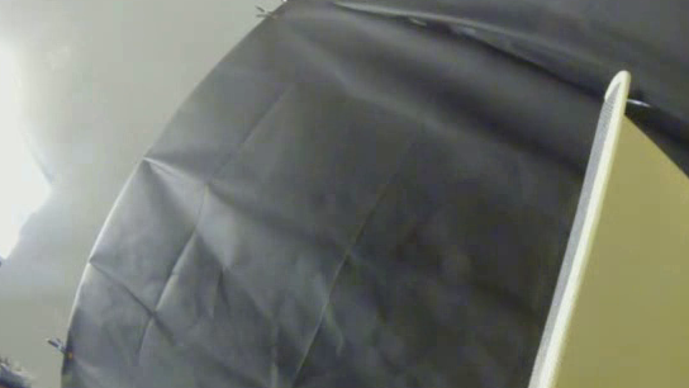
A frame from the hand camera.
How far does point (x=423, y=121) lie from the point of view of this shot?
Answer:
96.5 centimetres
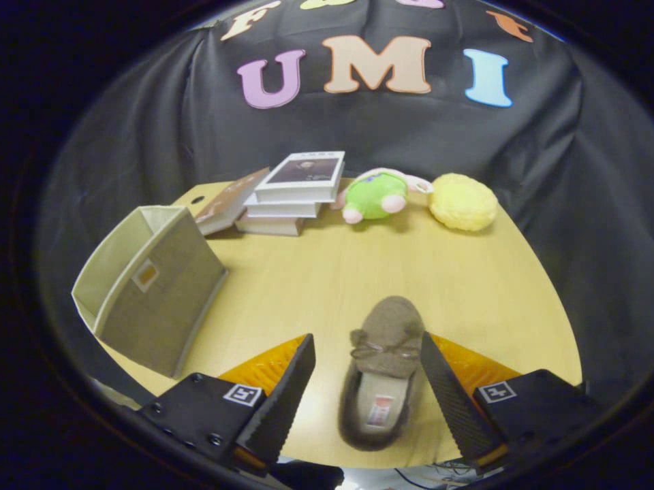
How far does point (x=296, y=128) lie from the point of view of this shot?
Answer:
76.1 centimetres
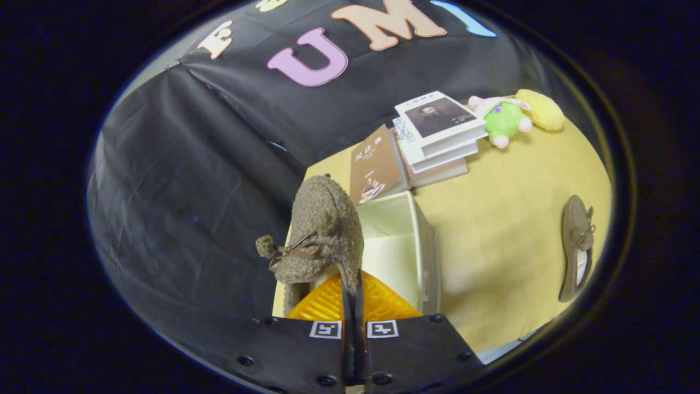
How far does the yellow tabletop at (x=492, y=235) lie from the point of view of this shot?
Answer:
26.7 centimetres
